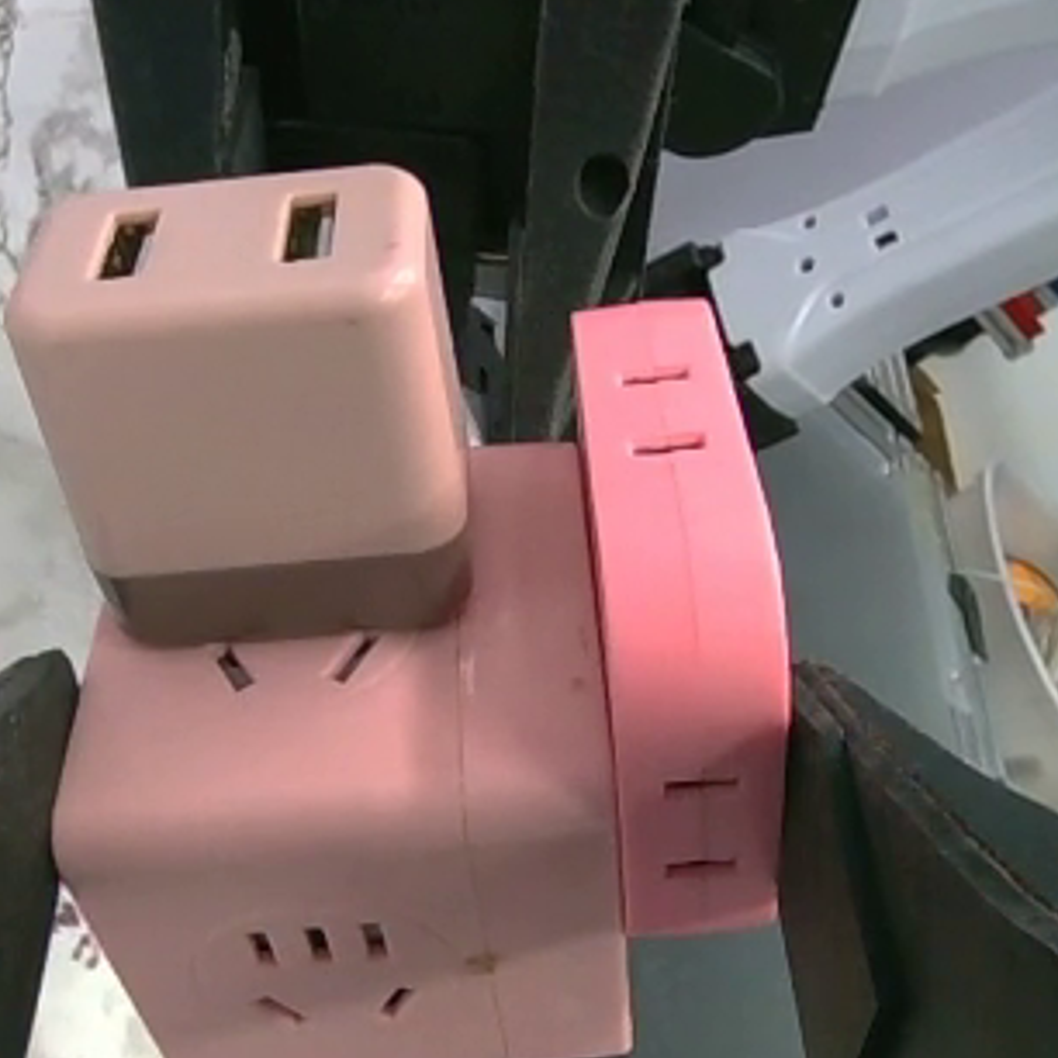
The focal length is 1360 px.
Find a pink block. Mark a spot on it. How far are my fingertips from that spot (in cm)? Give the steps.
Where the fingertips would meet: at (430, 693), depth ≈ 14.9 cm
Pink block: at (693, 606), depth ≈ 12.7 cm
Forward = object depth − fingertip depth = 12.7 − 14.9 = -2.2 cm
Right of the fingertips ≈ 2.6 cm
Down from the fingertips ≈ -1.1 cm
Straight-line distance = √(forward² + right² + down²) = √((-2.2)² + 2.6² + (-1.1)²) = 3.6 cm
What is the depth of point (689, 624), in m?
0.126
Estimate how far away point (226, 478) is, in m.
0.128
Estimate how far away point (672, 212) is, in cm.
61.3
